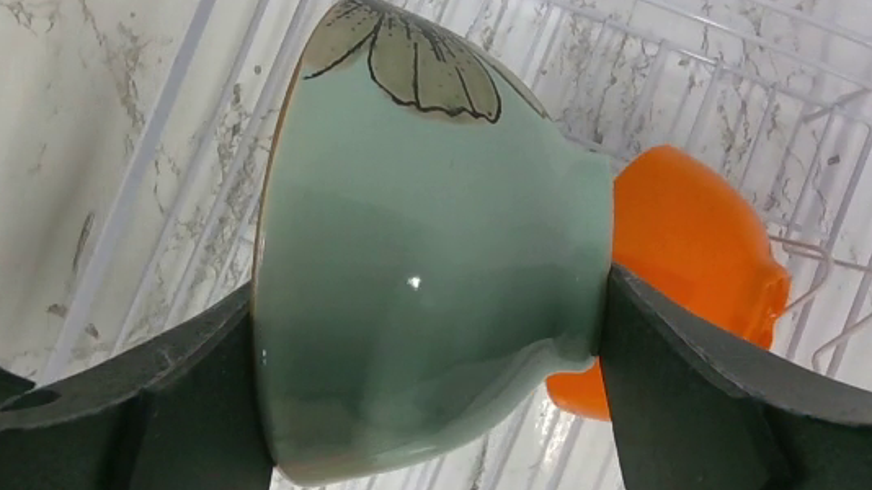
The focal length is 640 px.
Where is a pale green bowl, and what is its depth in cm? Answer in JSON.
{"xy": [435, 227], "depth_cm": 10.7}
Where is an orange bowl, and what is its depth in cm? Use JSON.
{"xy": [689, 236], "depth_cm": 22.0}
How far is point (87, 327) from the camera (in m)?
0.35
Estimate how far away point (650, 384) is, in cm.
10.7
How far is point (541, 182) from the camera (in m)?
0.12
